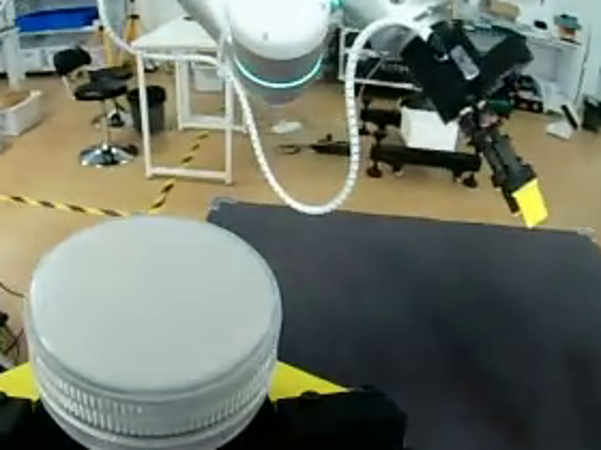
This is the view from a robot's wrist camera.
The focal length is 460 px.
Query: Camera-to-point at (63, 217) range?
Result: 1.88 m.
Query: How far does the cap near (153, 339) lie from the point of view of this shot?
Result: 0.07 m.
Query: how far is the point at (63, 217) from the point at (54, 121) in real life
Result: 1.34 m.
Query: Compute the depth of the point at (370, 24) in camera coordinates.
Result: 0.38 m.
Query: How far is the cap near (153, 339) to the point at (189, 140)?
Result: 2.76 m.
